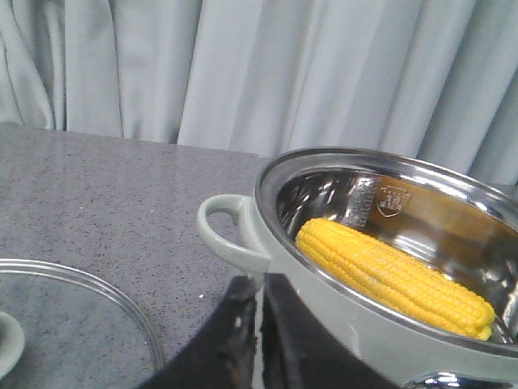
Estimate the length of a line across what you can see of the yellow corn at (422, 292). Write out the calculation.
Real size ≈ 15.2 cm
Opposite edges: (300, 231), (491, 327)
Size in the image = √((491 - 300)² + (327 - 231)²) = 214 px
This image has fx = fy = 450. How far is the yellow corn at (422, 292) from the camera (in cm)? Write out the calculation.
Distance = focal length · real size / size in the image = 450 · 15.2 / 214 = 32.0 cm
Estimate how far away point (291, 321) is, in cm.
8.7
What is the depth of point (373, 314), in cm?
22.2
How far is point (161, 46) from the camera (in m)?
0.62
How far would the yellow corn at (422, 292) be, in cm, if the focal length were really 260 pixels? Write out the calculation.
Distance = focal length · real size / size in the image = 260 · 15.2 / 214 = 18.5 cm
